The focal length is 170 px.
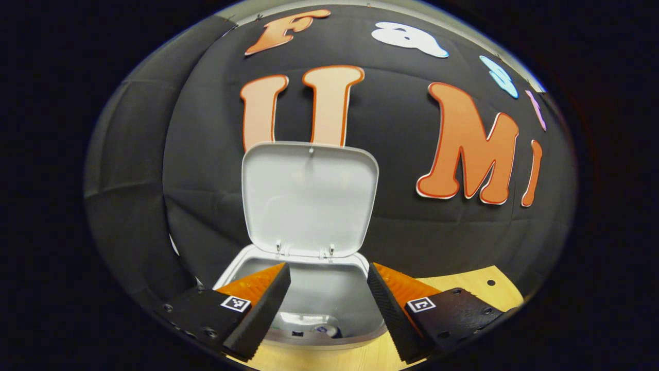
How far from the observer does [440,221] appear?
34.8 cm

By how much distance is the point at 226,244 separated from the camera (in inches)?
18.50

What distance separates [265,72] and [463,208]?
67.8cm

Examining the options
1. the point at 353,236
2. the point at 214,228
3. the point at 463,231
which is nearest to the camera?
the point at 353,236

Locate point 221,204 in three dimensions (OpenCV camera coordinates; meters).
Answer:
(-0.331, 0.058, 0.423)

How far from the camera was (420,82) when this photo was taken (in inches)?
10.32

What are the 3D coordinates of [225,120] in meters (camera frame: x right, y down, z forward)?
(-0.304, -0.225, 0.373)

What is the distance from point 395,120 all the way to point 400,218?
0.25 metres

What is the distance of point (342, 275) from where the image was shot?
0.27 meters

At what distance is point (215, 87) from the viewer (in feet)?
1.14

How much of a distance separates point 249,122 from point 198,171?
0.788 ft

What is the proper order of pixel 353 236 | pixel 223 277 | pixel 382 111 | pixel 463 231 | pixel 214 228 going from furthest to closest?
pixel 214 228, pixel 463 231, pixel 382 111, pixel 353 236, pixel 223 277

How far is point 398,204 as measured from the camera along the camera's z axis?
1.149 feet

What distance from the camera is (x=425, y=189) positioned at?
1.062 feet

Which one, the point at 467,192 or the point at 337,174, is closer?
the point at 337,174

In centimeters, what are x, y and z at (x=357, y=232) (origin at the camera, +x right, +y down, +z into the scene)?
(4.7, 8.4, 26.6)

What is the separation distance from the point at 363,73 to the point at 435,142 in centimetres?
24.1

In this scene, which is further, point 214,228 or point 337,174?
point 214,228

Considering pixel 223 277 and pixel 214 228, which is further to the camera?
pixel 214 228

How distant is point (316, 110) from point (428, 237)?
1.506 feet

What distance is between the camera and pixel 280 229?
0.844 feet

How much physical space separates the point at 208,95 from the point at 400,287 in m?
0.68

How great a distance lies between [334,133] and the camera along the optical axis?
328 millimetres
